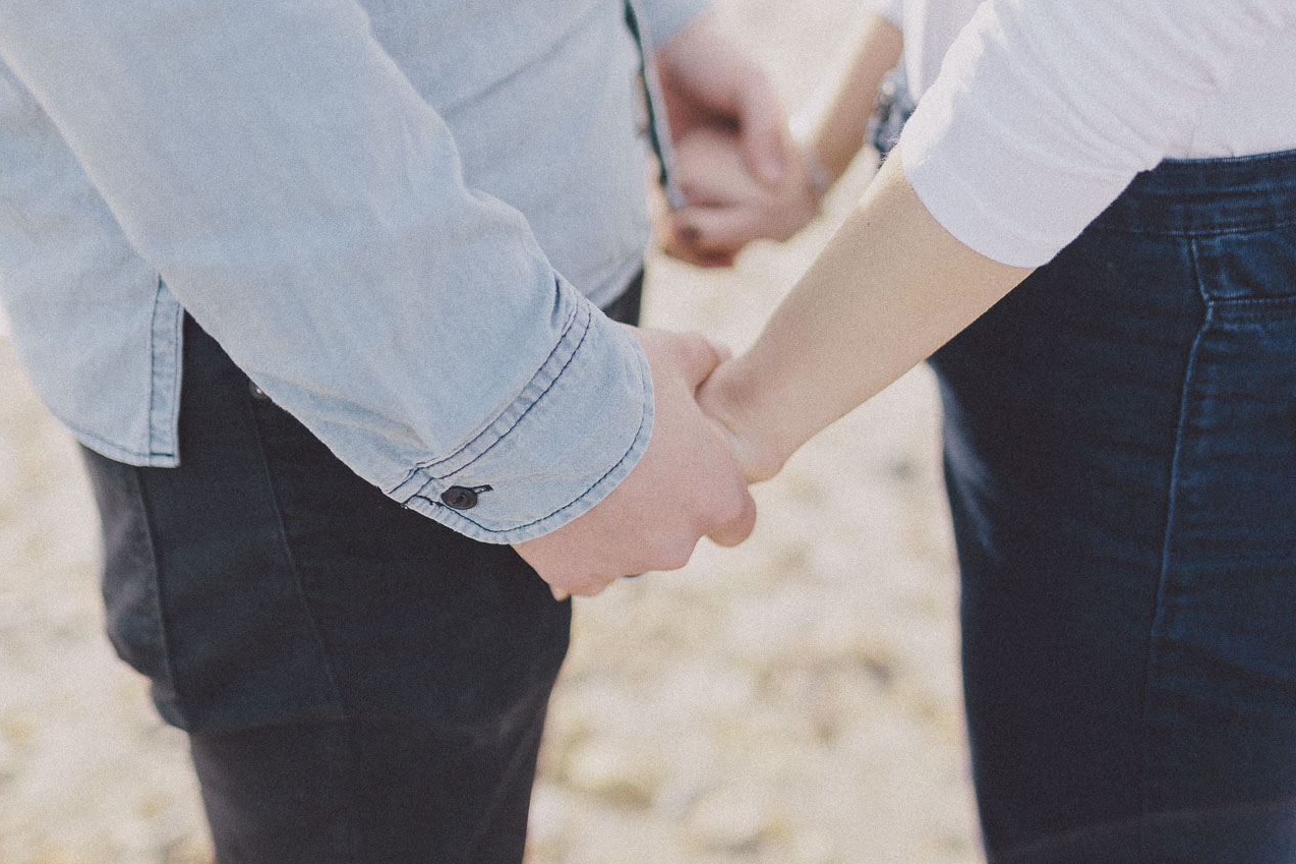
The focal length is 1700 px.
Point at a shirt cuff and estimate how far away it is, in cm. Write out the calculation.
Location: (546, 441)
Edge pixels: (450, 527), (645, 353)
Span in pixels = √((645 - 450)² + (527 - 353)²) = 261 px
Real span ≈ 11.1 cm
Distance = focal length × real span / span in pixels = 1700 × 11.1 / 261 = 72.3 cm
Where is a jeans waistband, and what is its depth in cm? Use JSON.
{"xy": [1224, 179], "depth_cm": 74.2}
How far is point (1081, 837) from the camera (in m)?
0.874
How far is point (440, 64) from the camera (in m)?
0.757
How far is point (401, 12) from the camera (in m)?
0.739
